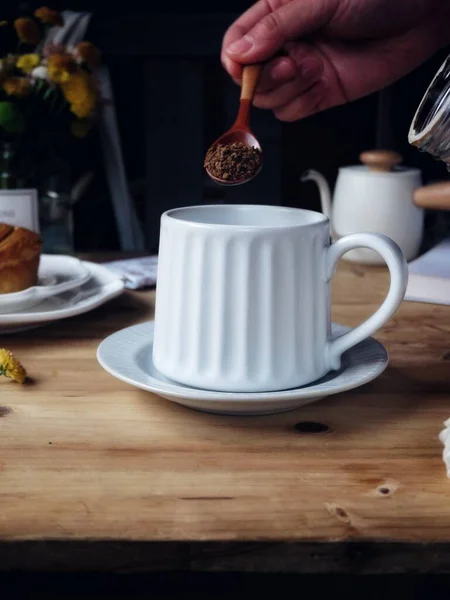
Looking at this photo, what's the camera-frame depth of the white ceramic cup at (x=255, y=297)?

It's 67.8 centimetres away.

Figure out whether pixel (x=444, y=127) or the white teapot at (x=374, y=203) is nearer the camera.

pixel (x=444, y=127)

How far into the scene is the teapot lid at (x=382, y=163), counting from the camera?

I'd say 104.9 centimetres.

